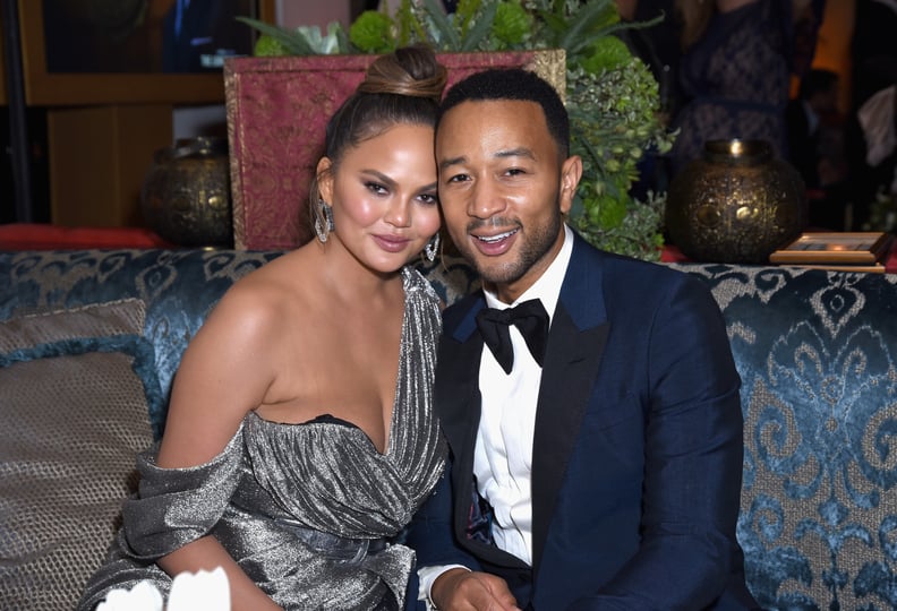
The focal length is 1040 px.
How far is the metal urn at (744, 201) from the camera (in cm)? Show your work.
Edges: (665, 206), (807, 206)
Actual size: about 31.9 cm
Apparent size = 807 - 665 = 142 px
Distance from the camera = focal length * actual size / apparent size = 1040 * 31.9 / 142 = 233.6 cm
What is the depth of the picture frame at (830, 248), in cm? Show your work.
Edges: (773, 252), (886, 251)
Actual size: about 25.1 cm
Apparent size = sqrt((886 - 773)^2 + (252 - 251)^2) = 113 px
Distance from the camera = focal length * actual size / apparent size = 1040 * 25.1 / 113 = 231.0 cm
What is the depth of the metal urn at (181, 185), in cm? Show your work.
Edges: (188, 138), (188, 247)
Actual size: about 29.0 cm
Apparent size = 247 - 138 = 109 px
Distance from the camera = focal length * actual size / apparent size = 1040 * 29.0 / 109 = 276.7 cm
